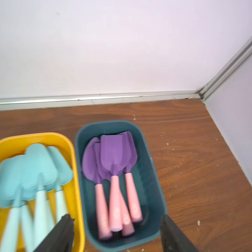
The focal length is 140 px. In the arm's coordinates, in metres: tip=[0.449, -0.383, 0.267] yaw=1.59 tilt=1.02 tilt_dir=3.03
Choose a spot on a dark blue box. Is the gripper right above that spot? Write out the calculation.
Dark blue box: at (149, 170)
Where the gripper would land: (90, 223)
Offset right in the picture ≈ 0.129 m
Offset up in the picture ≈ 0.102 m
Picture right, in the arm's axes = (cos(yaw), sin(yaw)) = (cos(1.59), sin(1.59)) = (-0.019, 1.000)
Picture up, in the arm's axes = (-sin(yaw), cos(yaw)) = (-1.000, -0.019)
Move = offset right × picture right + offset up × picture up = 0.129 × (-0.019, 1.000) + 0.102 × (-1.000, -0.019) = (-0.104, 0.127) m
Goal = tip + move = (0.449, -0.383) + (-0.104, 0.127) = (0.345, -0.256) m
Length of the move = √((-0.104)² + 0.127²) = 0.164 m
Lined up (within 0.02 m)? 0.164 ≥ 0.02, so no
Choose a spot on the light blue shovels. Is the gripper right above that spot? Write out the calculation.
Light blue shovels: at (34, 168)
Where the gripper would land: (90, 223)
Offset right in the picture ≈ -0.120 m
Offset up in the picture ≈ 0.087 m
Picture right, in the arm's axes = (cos(yaw), sin(yaw)) = (cos(1.59), sin(1.59)) = (-0.019, 1.000)
Picture up, in the arm's axes = (-sin(yaw), cos(yaw)) = (-1.000, -0.019)
Move = offset right × picture right + offset up × picture up = -0.120 × (-0.019, 1.000) + 0.087 × (-1.000, -0.019) = (-0.085, -0.122) m
Goal = tip + move = (0.449, -0.383) + (-0.085, -0.122) = (0.364, -0.505) m
Length of the move = √((-0.085)² + (-0.122)²) = 0.149 m
Lined up (within 0.02 m)? 0.149 ≥ 0.02, so no
